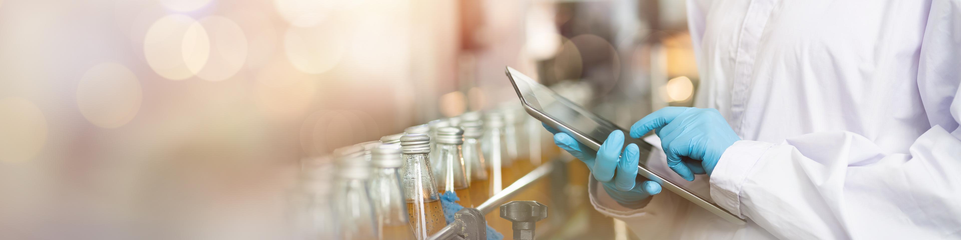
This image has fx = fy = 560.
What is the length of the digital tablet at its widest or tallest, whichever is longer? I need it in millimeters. Approximately 241 millimetres.
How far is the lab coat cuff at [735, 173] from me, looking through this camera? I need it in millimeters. 463 millimetres or so.
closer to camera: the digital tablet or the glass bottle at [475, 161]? The digital tablet is closer to the camera.
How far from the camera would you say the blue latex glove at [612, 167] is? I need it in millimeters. Estimated at 504 millimetres.
